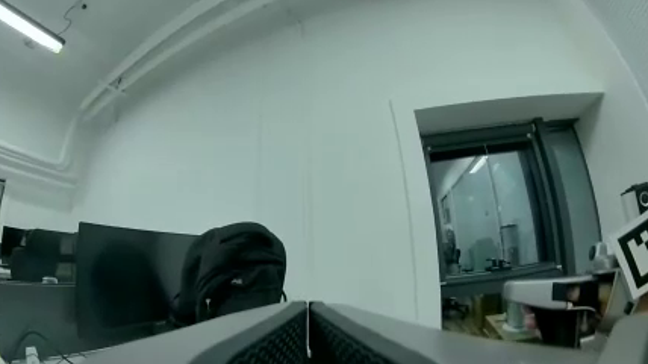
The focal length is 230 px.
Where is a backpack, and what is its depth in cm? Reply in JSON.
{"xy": [232, 270], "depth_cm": 56.0}
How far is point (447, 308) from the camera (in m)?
0.981
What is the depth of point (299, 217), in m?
1.154
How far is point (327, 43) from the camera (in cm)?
137.5
